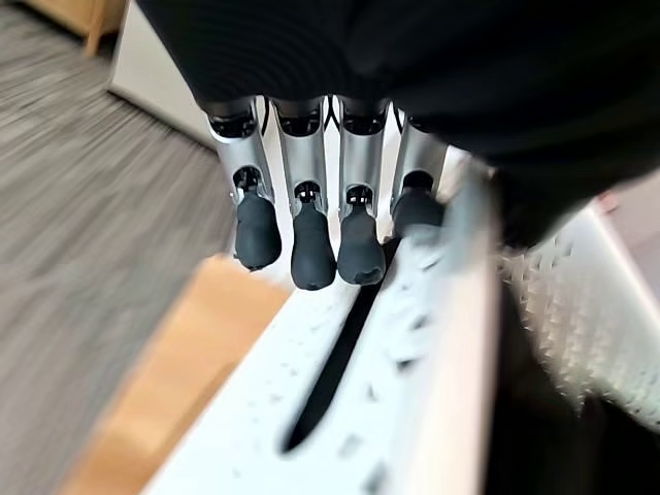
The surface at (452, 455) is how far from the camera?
6.5 cm

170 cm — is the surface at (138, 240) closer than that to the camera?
yep

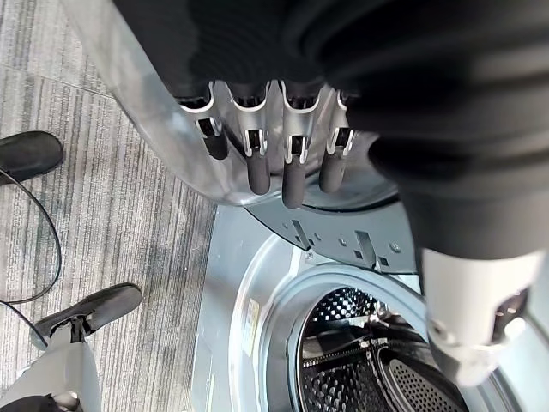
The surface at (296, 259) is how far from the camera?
39.4 cm

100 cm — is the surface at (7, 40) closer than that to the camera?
yep

